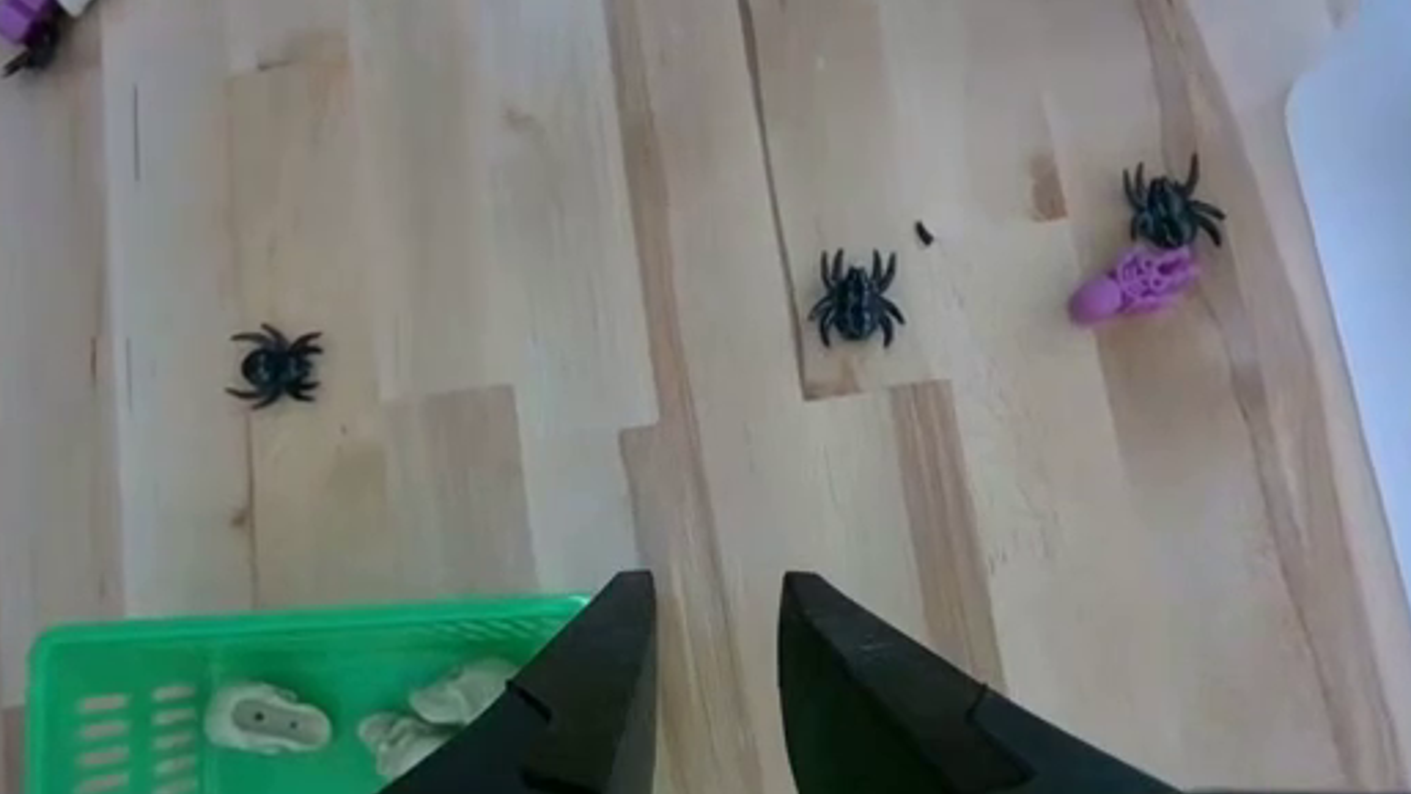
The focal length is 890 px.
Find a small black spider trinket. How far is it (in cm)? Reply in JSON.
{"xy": [281, 358], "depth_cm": 28.4}
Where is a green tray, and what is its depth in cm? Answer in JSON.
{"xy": [122, 674], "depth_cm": 24.0}
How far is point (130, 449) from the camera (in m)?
0.287
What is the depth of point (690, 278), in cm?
27.5
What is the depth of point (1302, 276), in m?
0.256
